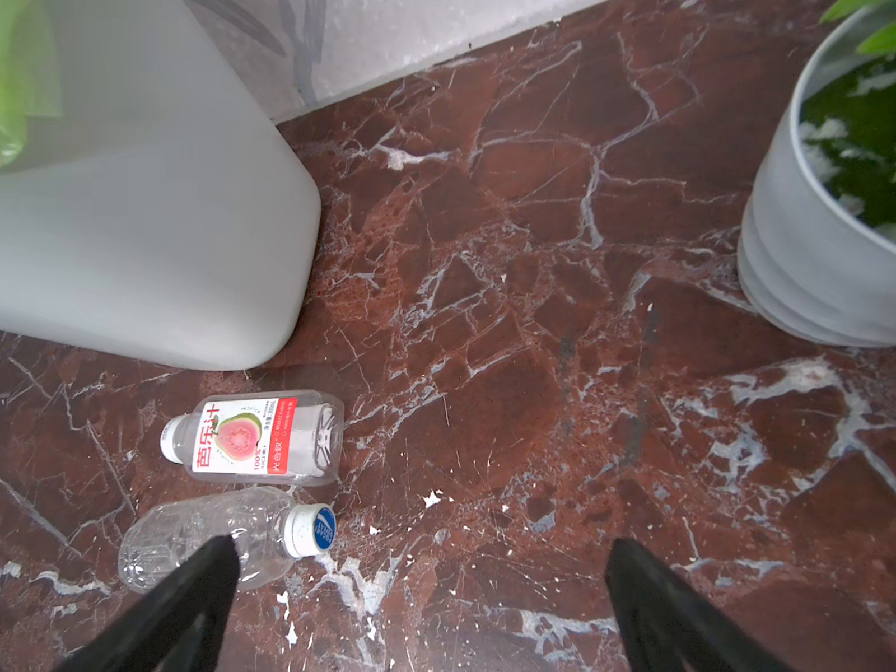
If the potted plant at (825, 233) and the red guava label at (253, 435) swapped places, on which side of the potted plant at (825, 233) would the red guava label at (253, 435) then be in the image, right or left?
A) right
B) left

A) right

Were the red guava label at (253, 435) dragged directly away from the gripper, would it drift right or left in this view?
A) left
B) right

A) left

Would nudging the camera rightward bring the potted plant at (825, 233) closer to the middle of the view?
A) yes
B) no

A) yes

